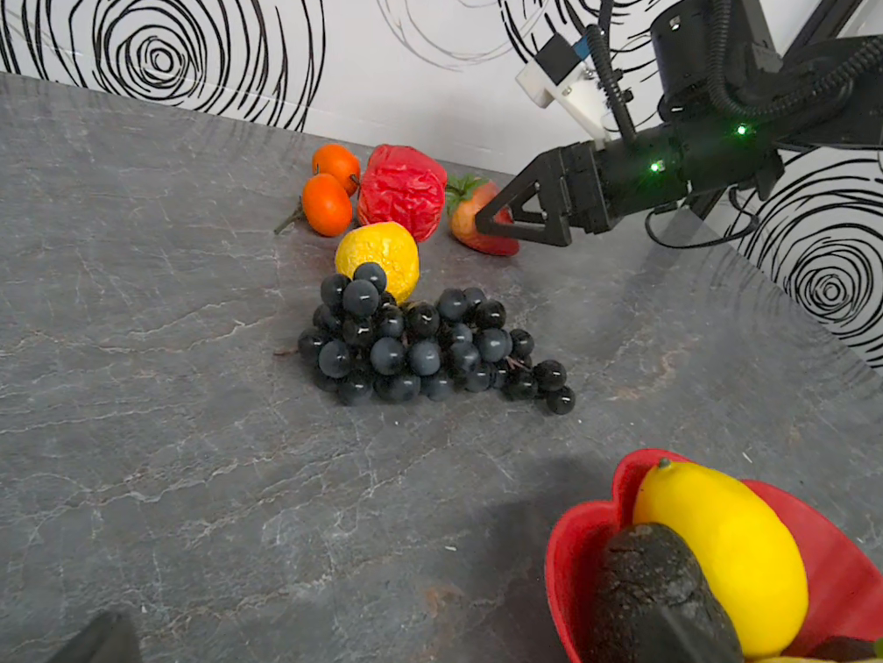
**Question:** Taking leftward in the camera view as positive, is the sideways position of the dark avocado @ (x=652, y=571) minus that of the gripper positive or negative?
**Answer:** negative

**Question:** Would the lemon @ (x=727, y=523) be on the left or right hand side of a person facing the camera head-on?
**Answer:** left

